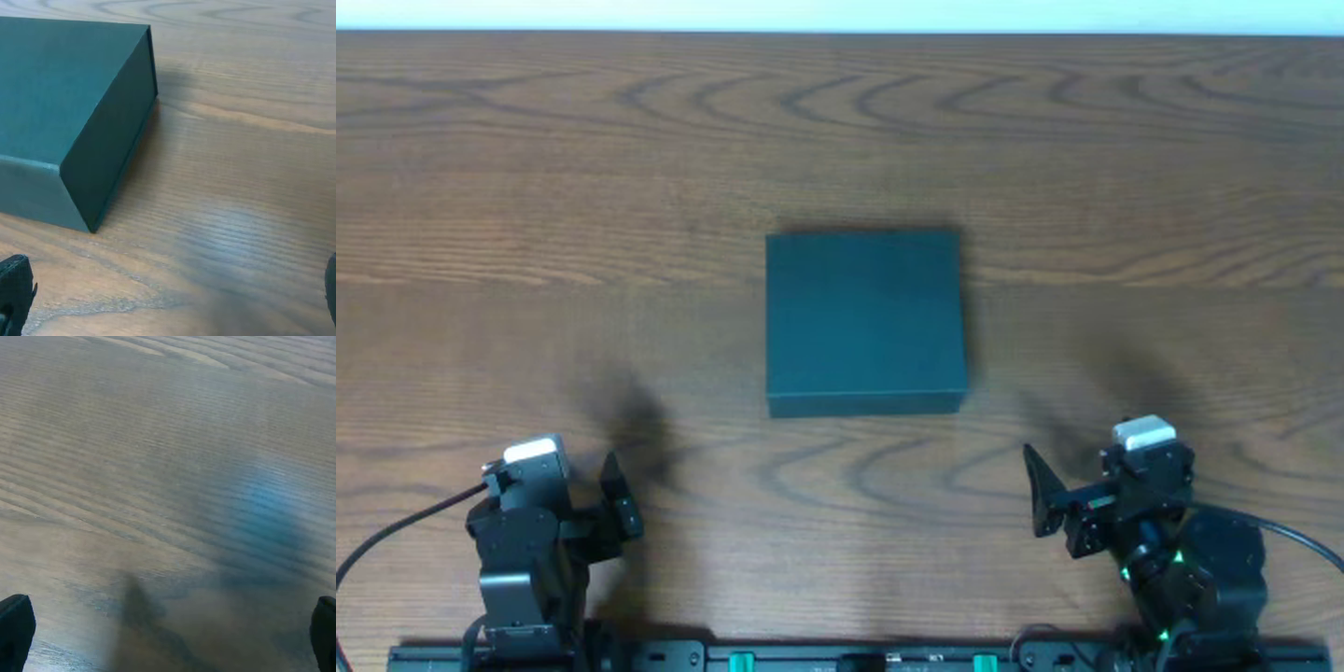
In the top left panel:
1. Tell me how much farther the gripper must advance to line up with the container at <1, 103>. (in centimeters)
14.4 centimeters
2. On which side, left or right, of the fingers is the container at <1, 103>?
left
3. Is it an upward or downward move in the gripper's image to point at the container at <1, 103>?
up
